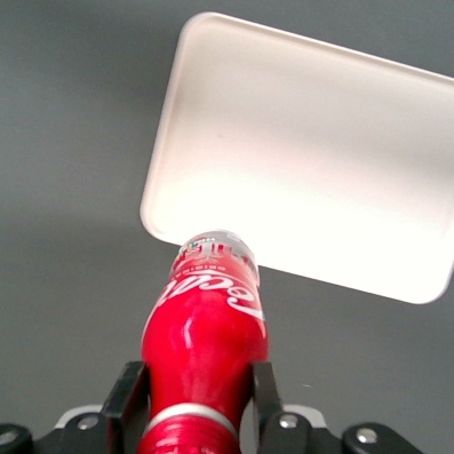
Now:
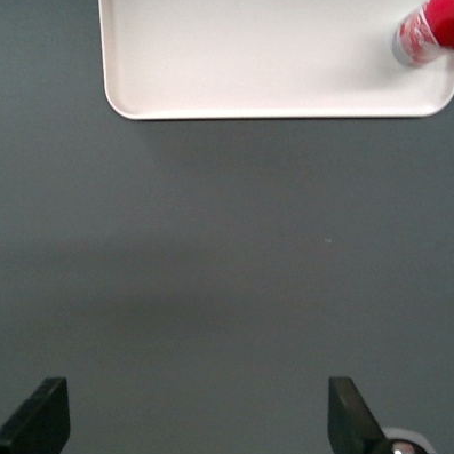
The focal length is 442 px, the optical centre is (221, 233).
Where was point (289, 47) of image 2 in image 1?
[315, 215]
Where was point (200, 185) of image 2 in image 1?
hidden
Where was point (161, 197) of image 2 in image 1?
hidden
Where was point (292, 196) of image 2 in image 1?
[284, 339]
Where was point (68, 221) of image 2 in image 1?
[69, 310]
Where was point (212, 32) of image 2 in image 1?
[253, 184]
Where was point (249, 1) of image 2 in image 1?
[292, 168]
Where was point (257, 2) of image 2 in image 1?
[299, 171]
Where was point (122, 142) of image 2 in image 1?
[144, 254]
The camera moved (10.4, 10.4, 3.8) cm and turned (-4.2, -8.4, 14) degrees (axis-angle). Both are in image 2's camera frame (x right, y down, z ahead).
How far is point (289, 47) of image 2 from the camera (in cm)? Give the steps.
Match in image 1: (315, 215)
Lens distortion: small
Corrected for the turn = (315, 215) rotated by (4.2, 8.4, -14) degrees = (374, 150)
Disparity in y = 150 - 47 = 103 px
Pixels from centre = 150 - 233 = -83 px
Depth = (focal length · move down - pixels from centre · move ahead) / disparity = (442 · 10.4 - (-83) · 3.8) / 103 = (4596.8 - (-315.4)) / 103 = 4912.2 / 103 = 47.7 cm
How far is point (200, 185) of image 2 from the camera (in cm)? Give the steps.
Match in image 1: hidden, so can't triangulate
Estimated depth ≈ 51.7 cm
